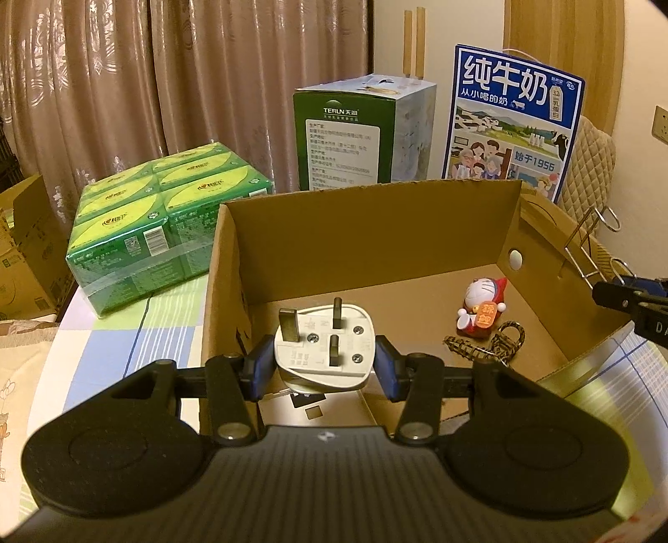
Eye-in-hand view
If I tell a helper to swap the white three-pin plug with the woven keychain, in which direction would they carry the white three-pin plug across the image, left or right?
right
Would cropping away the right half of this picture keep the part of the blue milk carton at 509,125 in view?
no
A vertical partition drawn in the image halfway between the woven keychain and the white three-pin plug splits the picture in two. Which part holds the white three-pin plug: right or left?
left
